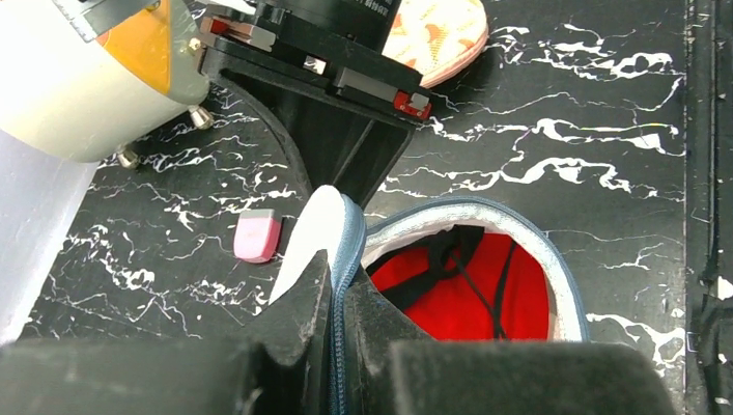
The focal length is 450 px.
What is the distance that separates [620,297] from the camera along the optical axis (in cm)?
32.6

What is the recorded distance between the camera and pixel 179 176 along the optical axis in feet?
1.824

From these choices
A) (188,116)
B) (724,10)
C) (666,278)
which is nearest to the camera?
(666,278)

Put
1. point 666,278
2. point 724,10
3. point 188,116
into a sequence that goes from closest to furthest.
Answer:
1. point 666,278
2. point 724,10
3. point 188,116

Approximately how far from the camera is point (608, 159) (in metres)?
0.369

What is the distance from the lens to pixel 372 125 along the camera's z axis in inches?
8.48

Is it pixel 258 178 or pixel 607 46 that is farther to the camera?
pixel 258 178

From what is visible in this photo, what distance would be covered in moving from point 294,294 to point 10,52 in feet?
1.551

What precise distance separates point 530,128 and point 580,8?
0.137 metres

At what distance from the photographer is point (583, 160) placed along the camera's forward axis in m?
0.376

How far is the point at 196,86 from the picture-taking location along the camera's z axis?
0.538 meters

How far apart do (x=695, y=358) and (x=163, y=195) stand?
0.547 m

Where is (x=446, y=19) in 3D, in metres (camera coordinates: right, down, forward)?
(0.076, -0.181, 0.433)

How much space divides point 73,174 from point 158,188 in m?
0.170

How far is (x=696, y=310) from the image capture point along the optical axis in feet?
1.009

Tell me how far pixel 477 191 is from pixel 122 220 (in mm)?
446

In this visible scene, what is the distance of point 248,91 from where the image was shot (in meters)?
0.181

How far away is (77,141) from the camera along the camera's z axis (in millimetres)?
497

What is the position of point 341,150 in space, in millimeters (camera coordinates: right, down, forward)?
(-13, -28, 222)

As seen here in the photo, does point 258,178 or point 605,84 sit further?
point 258,178

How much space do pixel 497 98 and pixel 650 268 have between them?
0.197 m

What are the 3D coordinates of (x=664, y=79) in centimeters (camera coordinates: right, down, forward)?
(24.5, -10.6, 37.9)

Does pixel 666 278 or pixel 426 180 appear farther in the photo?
pixel 426 180
